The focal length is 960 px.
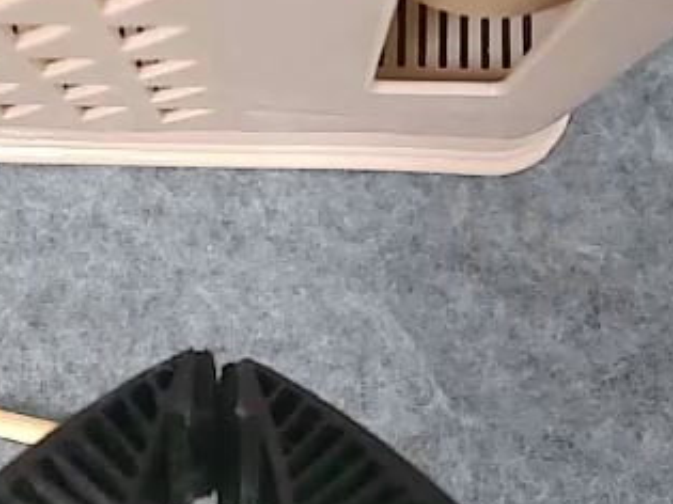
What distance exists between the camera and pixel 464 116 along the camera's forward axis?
7.00 inches

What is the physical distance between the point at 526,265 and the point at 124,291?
8.8 centimetres

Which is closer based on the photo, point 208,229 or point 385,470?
point 385,470

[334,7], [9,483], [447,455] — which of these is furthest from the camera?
[447,455]

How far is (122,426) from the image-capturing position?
116 millimetres

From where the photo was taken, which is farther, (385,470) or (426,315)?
(426,315)

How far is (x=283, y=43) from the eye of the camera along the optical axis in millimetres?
137

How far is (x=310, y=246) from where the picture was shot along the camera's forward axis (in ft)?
0.695

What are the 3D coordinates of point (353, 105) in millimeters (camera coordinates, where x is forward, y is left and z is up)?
(171, -3, 26)

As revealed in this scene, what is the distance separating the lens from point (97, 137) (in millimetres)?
199

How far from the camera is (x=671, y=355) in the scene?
8.34 inches

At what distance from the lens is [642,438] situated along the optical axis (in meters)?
0.210

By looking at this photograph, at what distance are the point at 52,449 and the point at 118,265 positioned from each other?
0.109 m

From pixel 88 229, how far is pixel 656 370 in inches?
5.01

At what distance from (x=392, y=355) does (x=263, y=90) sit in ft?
0.240

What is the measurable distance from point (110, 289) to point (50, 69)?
68mm

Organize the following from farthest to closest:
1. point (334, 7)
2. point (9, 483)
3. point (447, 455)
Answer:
point (447, 455) > point (334, 7) > point (9, 483)

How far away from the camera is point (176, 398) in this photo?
119 millimetres

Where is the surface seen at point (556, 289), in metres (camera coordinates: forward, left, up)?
(0.213, -0.048, -0.008)

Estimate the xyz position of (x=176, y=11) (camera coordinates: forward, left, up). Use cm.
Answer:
(12.6, 2.1, 3.2)

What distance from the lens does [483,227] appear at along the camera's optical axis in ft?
0.701

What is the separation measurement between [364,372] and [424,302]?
0.066 ft

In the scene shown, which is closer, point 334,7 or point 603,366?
point 334,7
